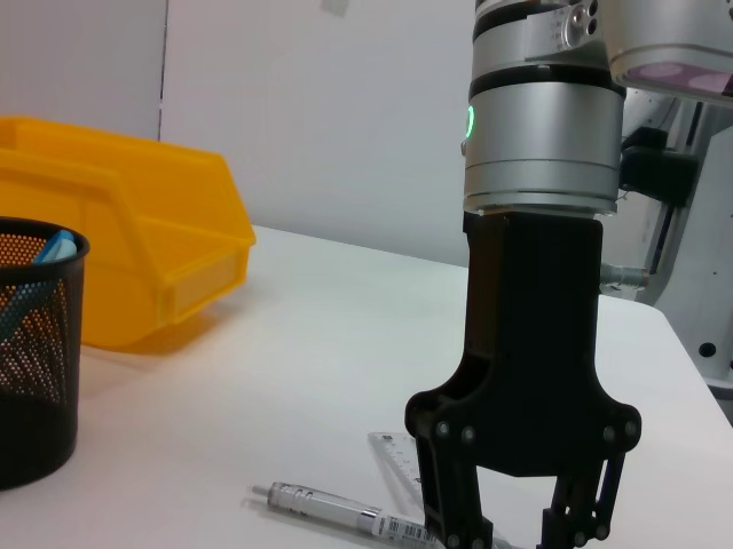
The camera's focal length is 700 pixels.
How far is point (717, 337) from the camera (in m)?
1.897
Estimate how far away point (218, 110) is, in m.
0.851
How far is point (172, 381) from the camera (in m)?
0.436
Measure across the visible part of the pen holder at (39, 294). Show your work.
Actual size ≈ 12.2 cm
Opposite edges: (44, 223), (44, 476)
Size in pixels = 476 − 223 = 253 px
